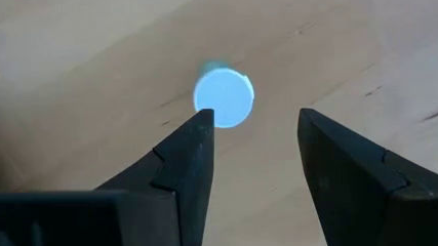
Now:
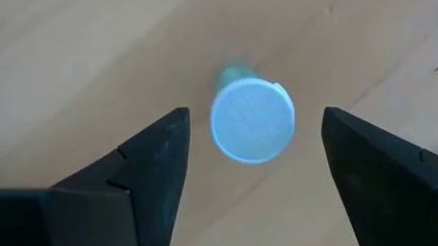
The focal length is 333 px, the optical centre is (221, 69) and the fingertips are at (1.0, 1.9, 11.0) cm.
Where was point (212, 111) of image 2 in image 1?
[195, 90]
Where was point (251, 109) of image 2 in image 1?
[224, 91]
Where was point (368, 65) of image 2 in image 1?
[320, 79]
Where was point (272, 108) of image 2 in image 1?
[239, 92]
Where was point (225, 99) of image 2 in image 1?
[205, 82]
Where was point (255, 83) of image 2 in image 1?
[231, 72]
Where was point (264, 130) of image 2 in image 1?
[229, 107]
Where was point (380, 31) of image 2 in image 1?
[333, 56]
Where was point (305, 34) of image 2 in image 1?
[276, 46]
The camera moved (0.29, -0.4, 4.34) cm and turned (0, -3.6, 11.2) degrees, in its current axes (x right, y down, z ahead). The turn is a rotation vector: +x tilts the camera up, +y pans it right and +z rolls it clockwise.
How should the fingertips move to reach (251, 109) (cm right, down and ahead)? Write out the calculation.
Same point in image 1: (224, 91)
Lens distortion: small
With the camera's turn undone = (224, 91) rotated by (0, 3.6, -11.2) degrees = (249, 88)
Disparity in y = 88 - 109 = -21 px
Pixels from centre = 88 - 69 = 19 px
Depth = (focal length * move down - pixels from centre * move ahead) / disparity = (333 * (-0.4) - 19 * 4.34) / (-21) = (-133.2 - 82.46) / (-21) = -215.66 / (-21) = 10.3 cm
Right of the camera = (x - centre x) * depth / focal length = (251 - 221) * 10.3 / 333 = 0.9 cm
Down from the camera = (y - centre y) * depth / focal length = (109 - 69) * 10.3 / 333 = 1.2 cm
From the fingertips = (right, down, depth) - fingertips = (0.9, 1.2, 10.3) - (1.0, 1.9, 11.0) = (-0.1, -0.7, -0.7) cm
Between the fingers? yes
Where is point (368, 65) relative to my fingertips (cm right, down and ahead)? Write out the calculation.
Same point in image 1: (320, 79)
Lens distortion: small
With the camera's turn undone = (320, 79) rotated by (0, 3.6, -11.2) degrees = (343, 57)
Disparity in x = 343 - 368 = -25 px
Pixels from centre = 343 - 221 = 122 px
Depth = (focal length * move right - pixels from centre * move ahead) / disparity = (333 * 0.29 - 122 * 4.34) / (-25) = (96.57 - 529.48) / (-25) = -432.91 / (-25) = 17.3 cm
Right of the camera = (x - centre x) * depth / focal length = (368 - 221) * 17.3 / 333 = 7.6 cm
Down from the camera = (y - centre y) * depth / focal length = (65 - 69) * 17.3 / 333 = -0.2 cm
From the fingertips = (right, down, depth) - fingertips = (7.6, -0.2, 17.3) - (1.0, 1.9, 11.0) = (6.6, -2.1, 6.3) cm
Between the fingers? no
